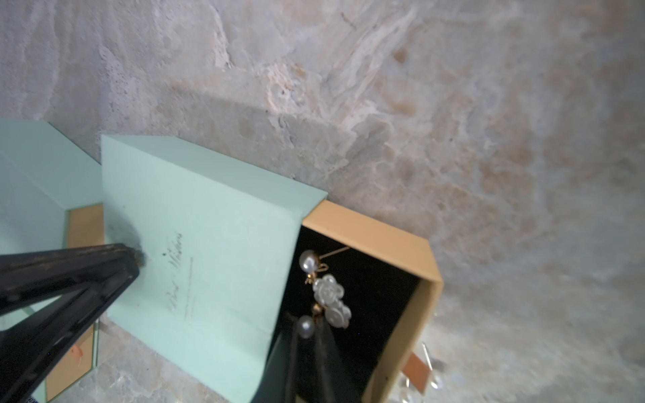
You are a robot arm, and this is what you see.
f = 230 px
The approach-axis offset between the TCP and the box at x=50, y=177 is 52 mm.
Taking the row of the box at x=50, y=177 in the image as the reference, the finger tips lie below it.
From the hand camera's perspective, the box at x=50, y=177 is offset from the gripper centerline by 44 mm up.
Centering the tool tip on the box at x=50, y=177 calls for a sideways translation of 142 mm left.
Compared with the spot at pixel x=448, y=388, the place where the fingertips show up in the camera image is higher.
